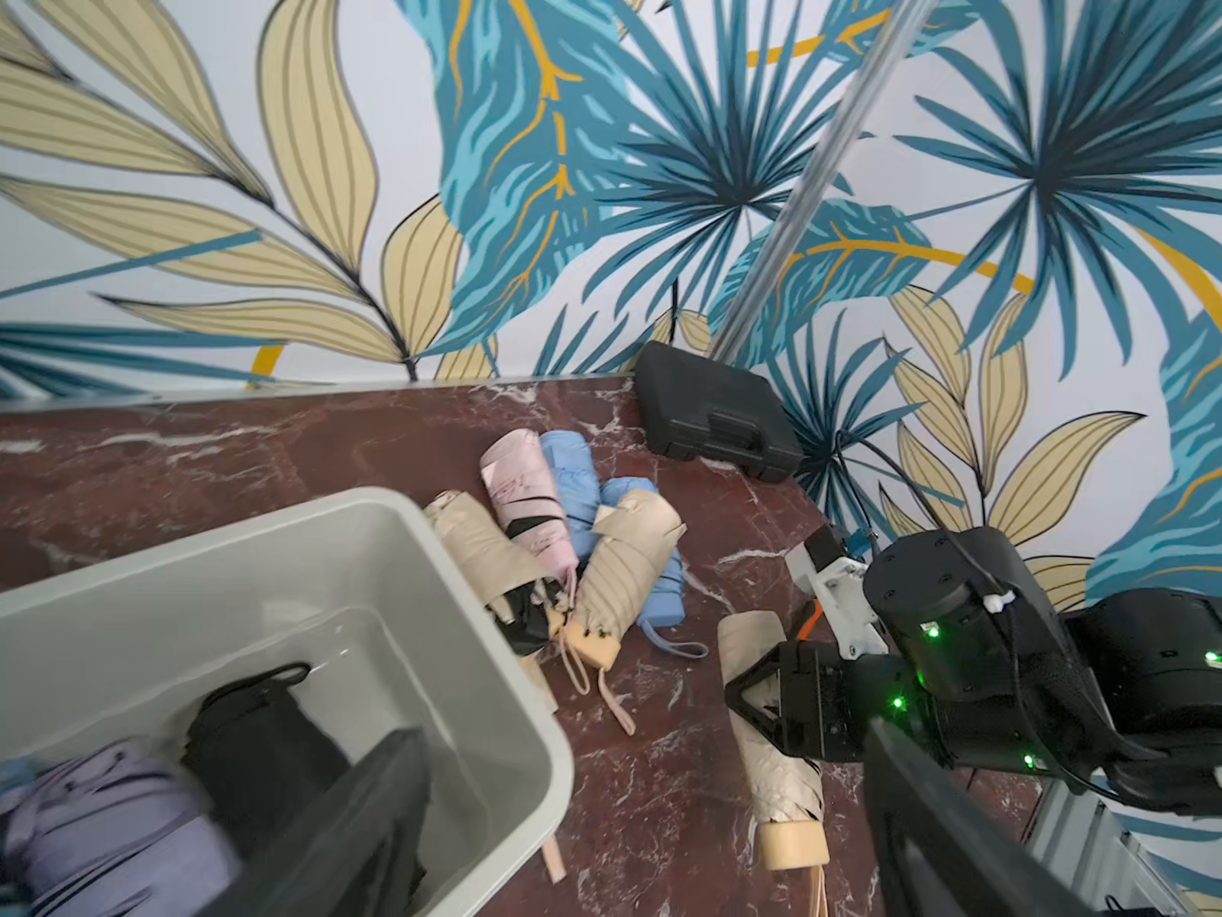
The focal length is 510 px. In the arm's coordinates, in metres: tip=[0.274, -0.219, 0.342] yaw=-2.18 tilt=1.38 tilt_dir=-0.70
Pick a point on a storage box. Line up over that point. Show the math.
Storage box: at (69, 663)
Going straight down, the gripper lands: below the picture
Gap right in the picture ~ -0.198 m
Gap up in the picture ~ 0.092 m
Picture right, in the arm's axes = (cos(yaw), sin(yaw)) = (cos(-2.18), sin(-2.18)) = (-0.572, -0.820)
Picture up, in the arm's axes = (-sin(yaw), cos(yaw)) = (0.820, -0.572)
Move = gap right * picture right + gap up * picture up = -0.198 * (-0.572, -0.820) + 0.092 * (0.820, -0.572) = (0.189, 0.110) m
Goal = tip + move = (0.274, -0.219) + (0.189, 0.110) = (0.463, -0.109) m
Length of the move = sqrt(0.189**2 + 0.110**2) = 0.219 m
Lined up before the move (within 0.02 m)? 0.219 >= 0.02, so no
